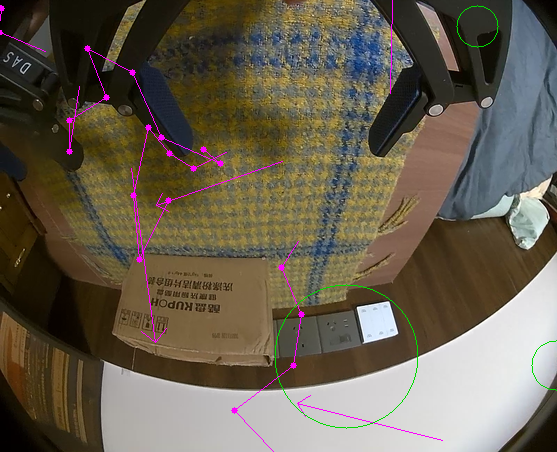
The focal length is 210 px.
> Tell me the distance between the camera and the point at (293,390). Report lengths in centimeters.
32.9 cm
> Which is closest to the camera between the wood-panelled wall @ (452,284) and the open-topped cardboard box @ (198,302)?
the open-topped cardboard box
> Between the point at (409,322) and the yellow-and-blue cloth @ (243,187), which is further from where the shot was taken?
the point at (409,322)
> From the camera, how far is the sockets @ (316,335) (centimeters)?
38.3 cm
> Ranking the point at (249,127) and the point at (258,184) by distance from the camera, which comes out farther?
the point at (258,184)
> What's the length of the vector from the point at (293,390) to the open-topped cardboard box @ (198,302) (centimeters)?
28.6 cm
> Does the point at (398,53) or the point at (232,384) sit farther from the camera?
the point at (232,384)
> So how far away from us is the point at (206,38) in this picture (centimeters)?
12.4 cm
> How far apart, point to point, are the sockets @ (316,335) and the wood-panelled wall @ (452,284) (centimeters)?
42.6 cm
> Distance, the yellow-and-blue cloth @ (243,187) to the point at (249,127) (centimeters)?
7.1 cm
